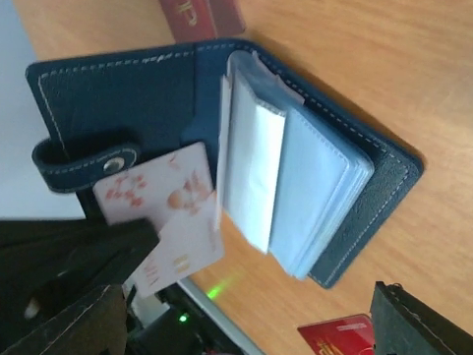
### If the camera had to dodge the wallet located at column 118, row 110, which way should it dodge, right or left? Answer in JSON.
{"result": "right"}

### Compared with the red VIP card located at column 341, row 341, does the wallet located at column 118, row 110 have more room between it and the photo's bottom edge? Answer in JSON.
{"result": "yes"}

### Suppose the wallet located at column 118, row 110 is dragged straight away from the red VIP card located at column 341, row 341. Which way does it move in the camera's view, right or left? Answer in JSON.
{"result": "left"}

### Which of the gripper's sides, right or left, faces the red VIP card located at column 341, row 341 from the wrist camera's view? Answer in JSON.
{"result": "right"}

